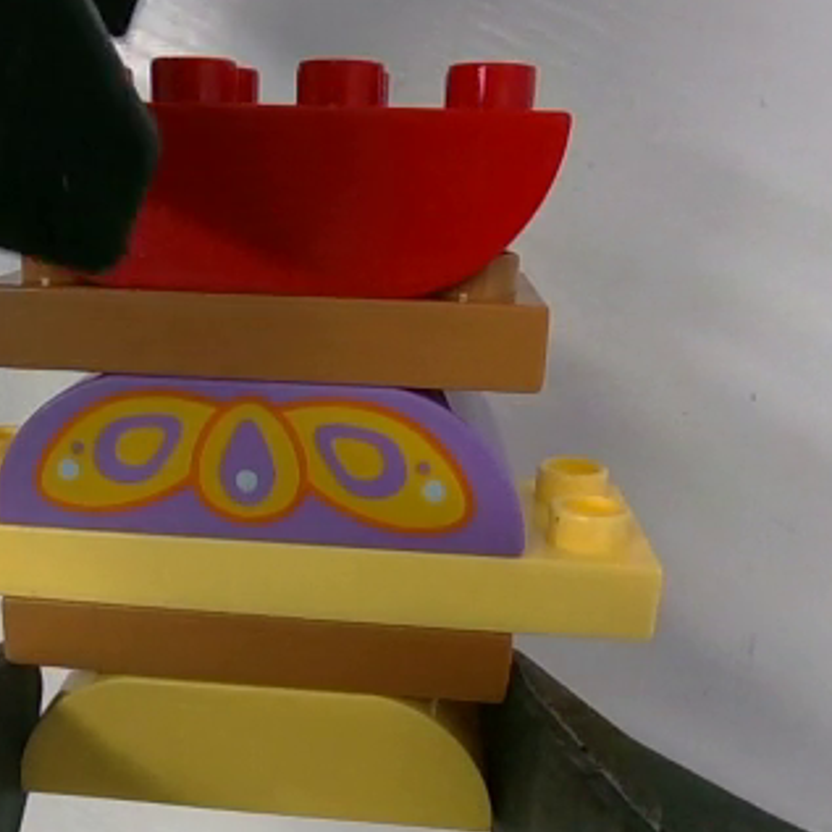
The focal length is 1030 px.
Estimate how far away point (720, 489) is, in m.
0.21
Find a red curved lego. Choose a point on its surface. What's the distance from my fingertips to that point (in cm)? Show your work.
Where the fingertips would meet: at (256, 671), depth ≈ 14.9 cm
Red curved lego: at (339, 192), depth ≈ 10.2 cm
Forward = object depth − fingertip depth = 10.2 − 14.9 = -4.7 cm
Right of the fingertips ≈ 1.0 cm
Down from the fingertips ≈ -5.3 cm
Distance = √(forward² + right² + down²) = √((-4.7)² + 1.0² + (-5.3)²) = 7.2 cm
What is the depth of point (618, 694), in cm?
21.9
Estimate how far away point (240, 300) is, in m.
0.11
